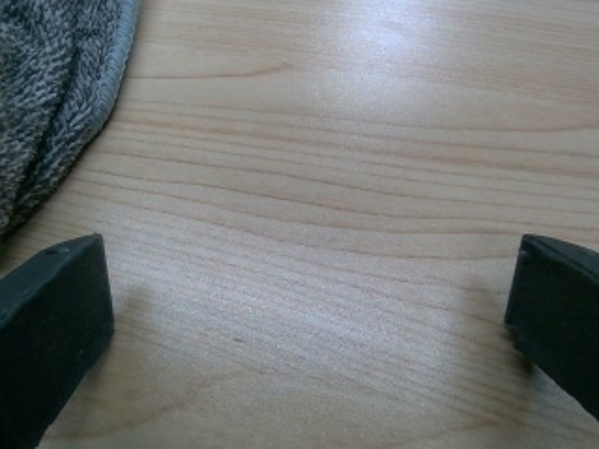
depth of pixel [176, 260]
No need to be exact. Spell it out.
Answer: Eleven centimetres
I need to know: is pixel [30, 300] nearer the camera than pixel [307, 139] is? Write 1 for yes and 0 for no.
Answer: 1
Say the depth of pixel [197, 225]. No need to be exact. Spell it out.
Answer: Eleven centimetres
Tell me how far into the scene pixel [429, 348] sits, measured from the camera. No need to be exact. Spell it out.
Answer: Ten centimetres
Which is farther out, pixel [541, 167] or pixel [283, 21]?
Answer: Pixel [283, 21]
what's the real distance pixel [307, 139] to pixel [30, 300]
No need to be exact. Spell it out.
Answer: Nine centimetres
